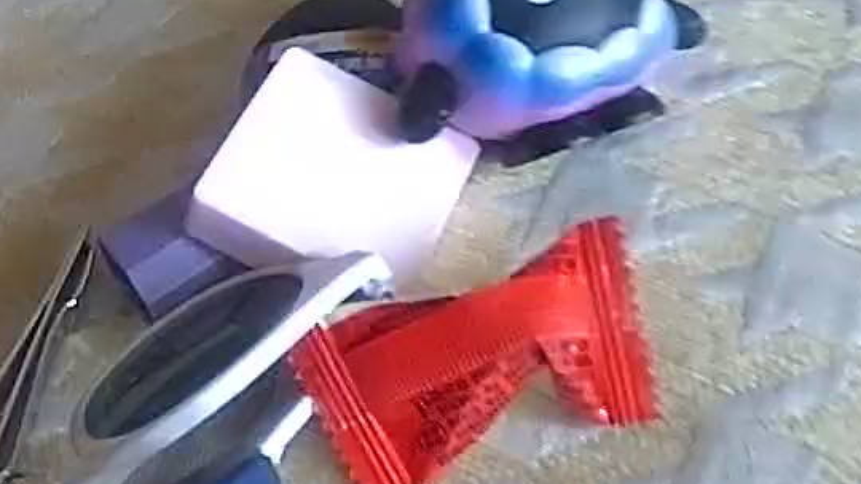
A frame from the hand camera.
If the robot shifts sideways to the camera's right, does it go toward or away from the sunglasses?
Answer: away from
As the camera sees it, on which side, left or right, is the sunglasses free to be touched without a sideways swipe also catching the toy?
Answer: left
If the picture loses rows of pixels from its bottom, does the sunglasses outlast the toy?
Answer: no
